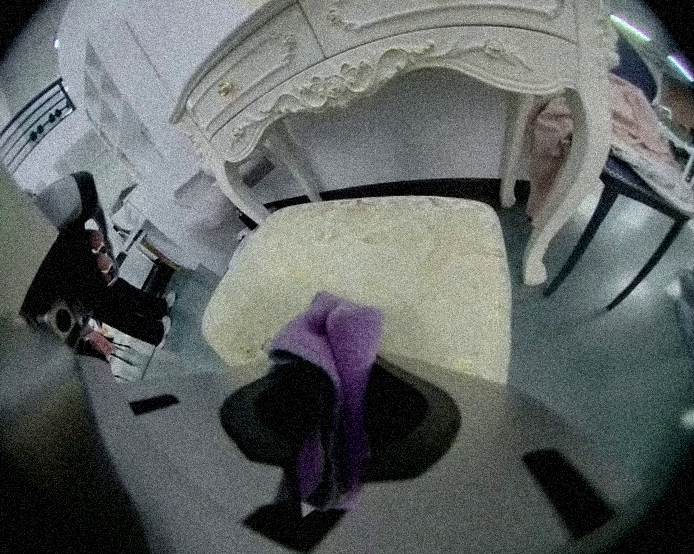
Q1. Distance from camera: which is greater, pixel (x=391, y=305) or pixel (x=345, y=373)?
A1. pixel (x=391, y=305)

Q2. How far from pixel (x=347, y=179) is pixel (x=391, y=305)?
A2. 0.865 m

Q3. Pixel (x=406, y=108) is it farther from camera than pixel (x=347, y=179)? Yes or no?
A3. no

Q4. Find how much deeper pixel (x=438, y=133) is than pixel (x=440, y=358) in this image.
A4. 0.402 m

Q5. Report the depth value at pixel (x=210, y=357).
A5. 0.768 m

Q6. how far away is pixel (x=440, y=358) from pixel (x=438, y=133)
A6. 0.772 m

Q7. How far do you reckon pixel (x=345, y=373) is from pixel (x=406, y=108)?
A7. 0.785 m

